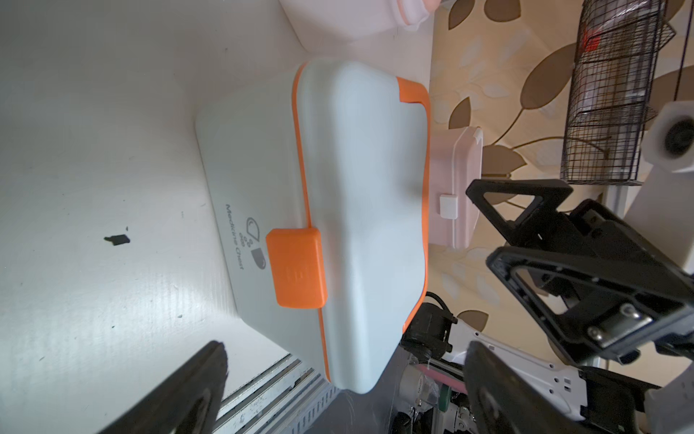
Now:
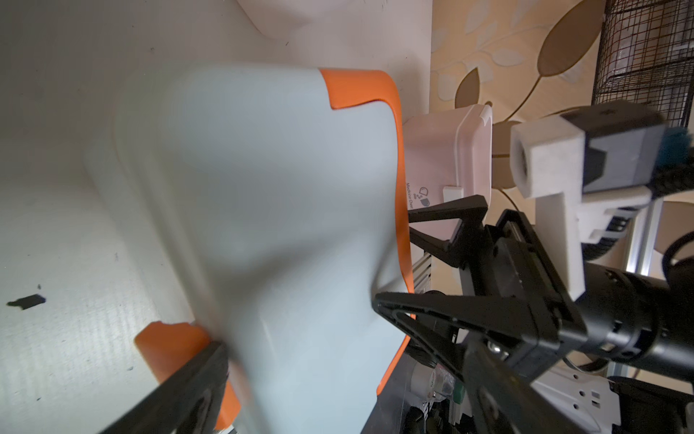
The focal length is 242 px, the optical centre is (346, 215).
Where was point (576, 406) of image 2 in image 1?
[551, 391]
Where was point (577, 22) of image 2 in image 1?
[552, 67]
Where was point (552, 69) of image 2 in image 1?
[532, 103]
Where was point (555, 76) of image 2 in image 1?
[535, 109]
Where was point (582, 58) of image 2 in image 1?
[556, 96]
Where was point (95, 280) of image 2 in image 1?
[165, 231]
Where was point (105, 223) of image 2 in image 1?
[178, 184]
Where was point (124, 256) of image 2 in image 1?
[188, 215]
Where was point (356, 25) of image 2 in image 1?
[373, 50]
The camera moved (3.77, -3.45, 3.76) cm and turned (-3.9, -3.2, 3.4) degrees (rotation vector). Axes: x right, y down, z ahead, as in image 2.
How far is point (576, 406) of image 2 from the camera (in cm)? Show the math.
In image 1: (551, 391)
Lens distortion: small, but non-square pixels can throw off triangulation
Depth by eye ~ 32.7 cm
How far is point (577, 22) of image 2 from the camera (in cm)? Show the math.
In image 1: (552, 67)
Lens distortion: small, but non-square pixels can throw off triangulation
Depth by eye ~ 47.9 cm
